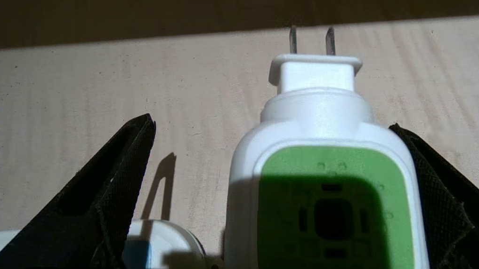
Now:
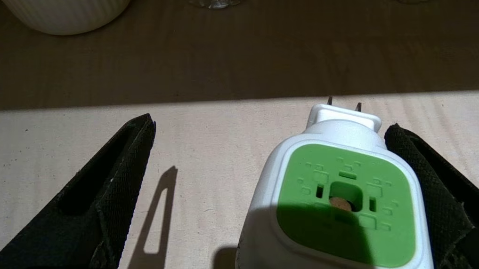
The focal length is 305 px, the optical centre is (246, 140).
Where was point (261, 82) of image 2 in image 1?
[248, 14]
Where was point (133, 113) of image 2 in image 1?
[121, 48]
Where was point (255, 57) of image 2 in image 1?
out of view
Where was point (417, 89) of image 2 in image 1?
[407, 16]
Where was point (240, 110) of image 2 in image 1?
[228, 41]
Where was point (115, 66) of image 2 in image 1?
[101, 3]
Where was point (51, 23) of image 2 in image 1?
out of view
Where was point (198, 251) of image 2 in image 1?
[187, 172]
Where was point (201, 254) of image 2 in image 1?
[190, 174]
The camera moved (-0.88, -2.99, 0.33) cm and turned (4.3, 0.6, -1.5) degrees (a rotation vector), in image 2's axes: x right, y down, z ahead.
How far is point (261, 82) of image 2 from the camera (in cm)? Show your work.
In image 1: (248, 14)
Lens distortion: small
Corrected for the turn = (248, 14) rotated by (-4.3, -0.6, 1.5) degrees = (248, 40)
Shift in y = 40 - 82 = -42 px
Pixels from centre = 40 - 140 = -100 px
Depth = (focal length * move down - pixels from centre * move ahead) / shift = (305 * (-2.99) - (-100) * 0.33) / (-42) = (-911.95 - (-33)) / (-42) = -878.95 / (-42) = 20.9 cm
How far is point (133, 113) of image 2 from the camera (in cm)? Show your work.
In image 1: (121, 48)
Lens distortion: small
Corrected for the turn = (121, 48) rotated by (-4.3, -0.6, 1.5) degrees = (122, 69)
Shift in y = 69 - 113 = -44 px
Pixels from centre = 69 - 140 = -71 px
Depth = (focal length * move down - pixels from centre * move ahead) / shift = (305 * (-2.99) - (-71) * 0.33) / (-44) = (-911.95 - (-23.43)) / (-44) = -888.52 / (-44) = 20.2 cm
